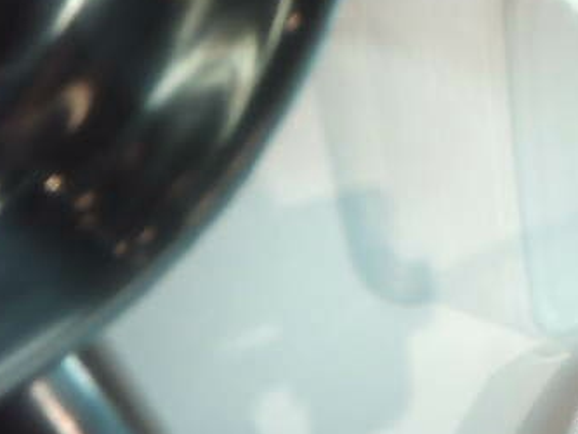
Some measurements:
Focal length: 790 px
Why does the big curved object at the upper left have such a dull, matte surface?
Its surface isn't matte; it is glossy, with bright reflections on it.

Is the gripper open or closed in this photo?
Can't tell from this view

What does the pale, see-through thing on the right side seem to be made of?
Clear plastic or glass

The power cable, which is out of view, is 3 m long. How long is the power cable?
3 m

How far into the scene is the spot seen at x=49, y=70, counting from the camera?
From the look of it, the spot seen at x=49, y=70 is 14.8 cm from the camera.

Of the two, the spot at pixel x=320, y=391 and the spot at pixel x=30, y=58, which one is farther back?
Out of the spot at pixel x=320, y=391 and the spot at pixel x=30, y=58, the one further from the camera is the spot at pixel x=320, y=391.

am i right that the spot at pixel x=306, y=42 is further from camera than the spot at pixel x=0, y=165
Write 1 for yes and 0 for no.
1

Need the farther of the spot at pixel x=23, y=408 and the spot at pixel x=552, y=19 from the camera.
Of the spot at pixel x=23, y=408 and the spot at pixel x=552, y=19, the more remote from the camera is the spot at pixel x=552, y=19.

